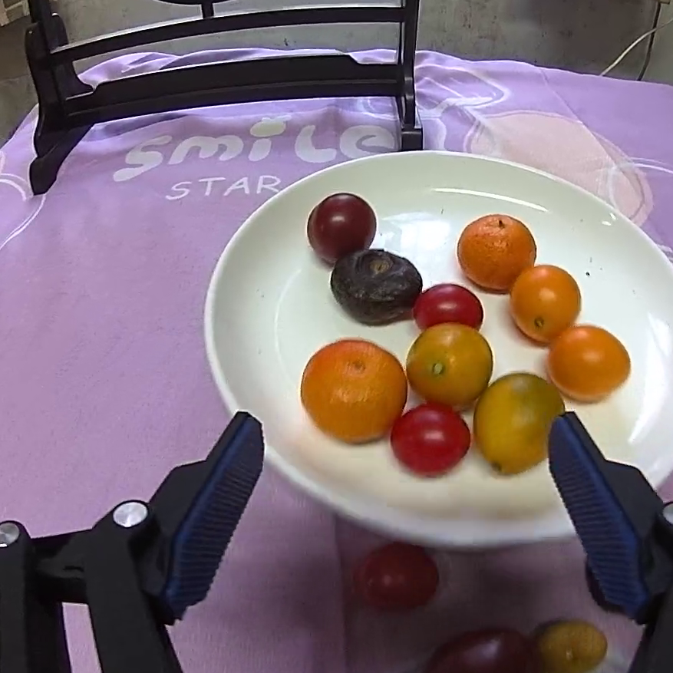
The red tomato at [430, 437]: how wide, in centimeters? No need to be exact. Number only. 3
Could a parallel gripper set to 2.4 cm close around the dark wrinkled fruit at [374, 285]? no
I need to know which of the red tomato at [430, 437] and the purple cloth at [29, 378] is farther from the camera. purple cloth
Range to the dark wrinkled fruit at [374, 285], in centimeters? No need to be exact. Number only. 23
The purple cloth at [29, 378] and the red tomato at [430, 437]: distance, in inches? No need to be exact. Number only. 9
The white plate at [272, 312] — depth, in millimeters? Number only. 241
